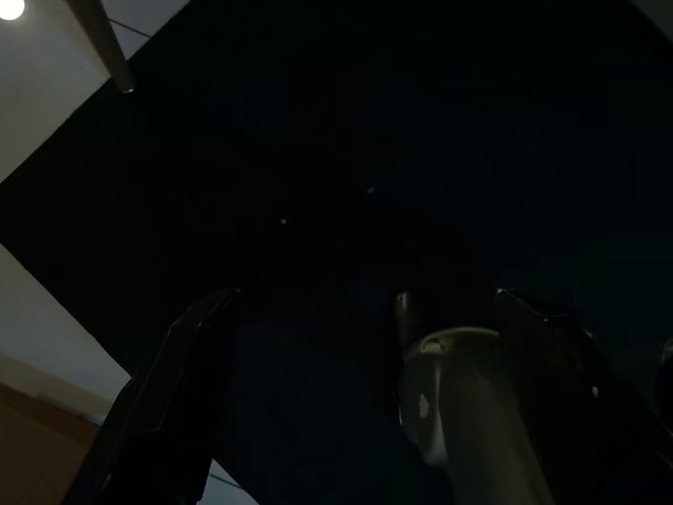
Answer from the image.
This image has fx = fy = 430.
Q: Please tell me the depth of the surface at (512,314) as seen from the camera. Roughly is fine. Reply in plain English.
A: The camera sees the surface at (512,314) at a depth of 10 centimeters.
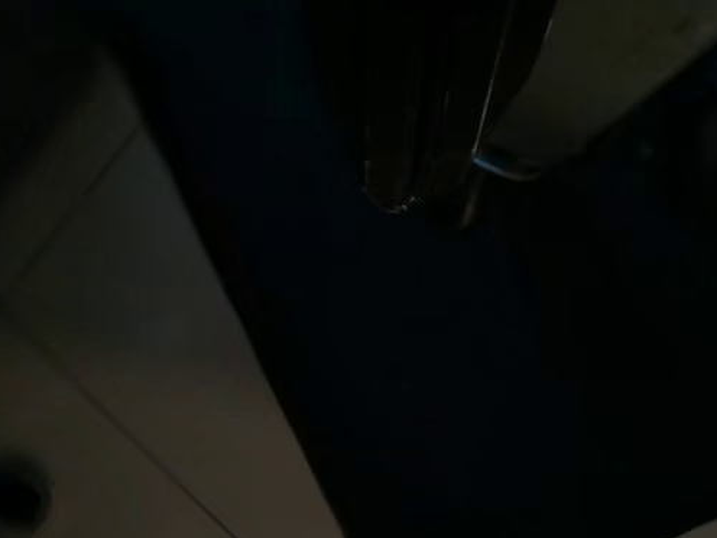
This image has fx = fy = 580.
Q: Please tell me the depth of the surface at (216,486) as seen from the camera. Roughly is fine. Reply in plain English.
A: The camera sees the surface at (216,486) at a depth of 77 centimeters.
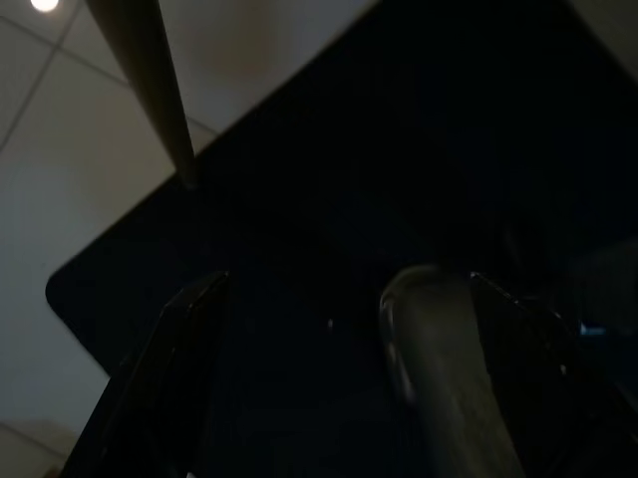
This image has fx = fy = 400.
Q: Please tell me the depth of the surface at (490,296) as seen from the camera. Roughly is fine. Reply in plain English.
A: The camera sees the surface at (490,296) at a depth of 10 centimeters.
